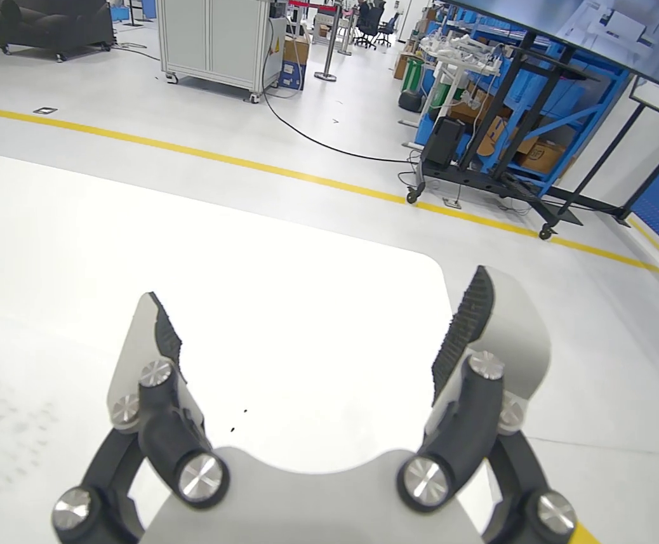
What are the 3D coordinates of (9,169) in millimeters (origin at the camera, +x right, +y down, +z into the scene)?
(-472, -153, 380)

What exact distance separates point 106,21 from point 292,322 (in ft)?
15.605

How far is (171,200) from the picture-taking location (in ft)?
1.363

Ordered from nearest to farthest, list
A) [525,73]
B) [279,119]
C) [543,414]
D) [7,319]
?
[7,319] → [543,414] → [525,73] → [279,119]

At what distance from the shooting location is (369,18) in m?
5.766

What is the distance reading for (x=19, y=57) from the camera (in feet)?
8.603

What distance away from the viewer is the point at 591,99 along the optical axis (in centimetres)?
216.6

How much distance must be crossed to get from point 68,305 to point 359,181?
203.5cm

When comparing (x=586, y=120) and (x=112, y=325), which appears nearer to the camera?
(x=112, y=325)

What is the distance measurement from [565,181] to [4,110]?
14.565 ft

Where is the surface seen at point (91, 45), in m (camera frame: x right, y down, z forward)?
(-2.819, -2.728, 3.168)

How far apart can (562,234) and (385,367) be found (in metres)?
2.563

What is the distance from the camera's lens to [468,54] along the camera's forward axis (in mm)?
2336

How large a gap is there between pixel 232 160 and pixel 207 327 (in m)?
1.936

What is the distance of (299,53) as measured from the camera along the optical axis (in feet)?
10.594

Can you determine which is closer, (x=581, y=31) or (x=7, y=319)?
(x=7, y=319)

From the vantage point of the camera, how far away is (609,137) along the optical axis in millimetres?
2293

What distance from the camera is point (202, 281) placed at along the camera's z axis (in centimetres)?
32.9

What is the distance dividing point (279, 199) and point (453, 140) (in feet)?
3.942

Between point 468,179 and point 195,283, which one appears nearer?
point 195,283

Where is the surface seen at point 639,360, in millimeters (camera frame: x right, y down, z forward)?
(1538, 438, 1494)

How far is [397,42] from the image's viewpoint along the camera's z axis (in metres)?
6.071

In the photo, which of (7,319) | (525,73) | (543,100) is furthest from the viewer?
(525,73)
